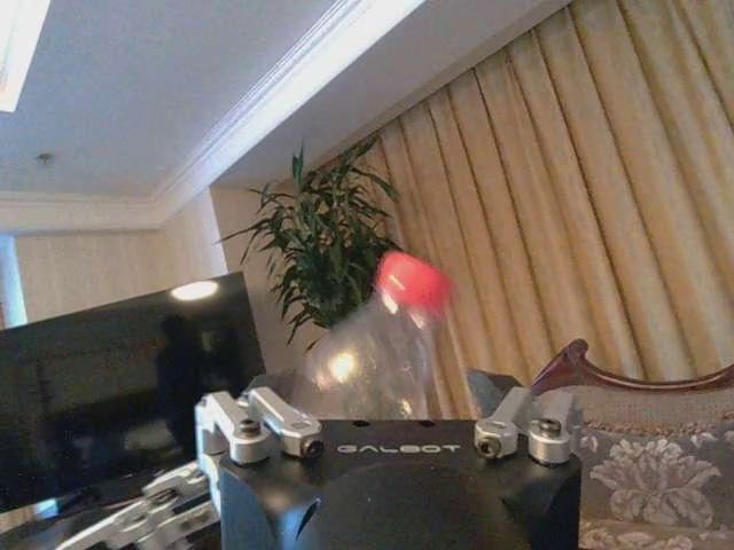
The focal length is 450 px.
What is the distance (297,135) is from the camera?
8.213ft

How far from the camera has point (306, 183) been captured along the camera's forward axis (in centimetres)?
235.5

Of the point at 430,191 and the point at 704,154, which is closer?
the point at 704,154

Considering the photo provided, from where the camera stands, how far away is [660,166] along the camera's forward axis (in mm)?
1859

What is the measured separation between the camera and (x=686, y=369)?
1859 millimetres

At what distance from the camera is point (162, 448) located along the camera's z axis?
2.282 metres

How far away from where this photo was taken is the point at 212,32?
1.866 m

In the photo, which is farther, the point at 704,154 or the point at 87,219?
the point at 87,219

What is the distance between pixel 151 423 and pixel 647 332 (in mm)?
2413

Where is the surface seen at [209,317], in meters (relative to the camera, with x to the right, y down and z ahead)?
(-0.841, 0.218, 2.475)

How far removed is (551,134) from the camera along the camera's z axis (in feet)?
7.051

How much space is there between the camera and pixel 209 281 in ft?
8.268

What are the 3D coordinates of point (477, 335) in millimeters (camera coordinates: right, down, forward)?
(652, 319, 2523)

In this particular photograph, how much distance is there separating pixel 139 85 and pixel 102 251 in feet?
4.672

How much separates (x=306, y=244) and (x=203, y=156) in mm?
1131

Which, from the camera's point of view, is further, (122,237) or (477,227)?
(122,237)

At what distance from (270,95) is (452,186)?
110.1 centimetres

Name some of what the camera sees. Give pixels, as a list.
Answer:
- bottle [373,350]
